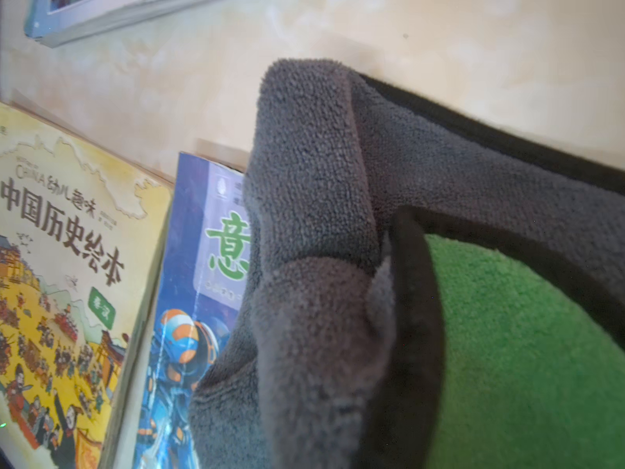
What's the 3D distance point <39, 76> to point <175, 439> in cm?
24.9 centimetres
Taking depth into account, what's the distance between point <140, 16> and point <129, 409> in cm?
22.4 centimetres
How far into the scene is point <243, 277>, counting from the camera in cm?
12.9 centimetres
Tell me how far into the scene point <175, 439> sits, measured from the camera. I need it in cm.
15.5 centimetres
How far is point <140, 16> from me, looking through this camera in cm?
15.7 centimetres
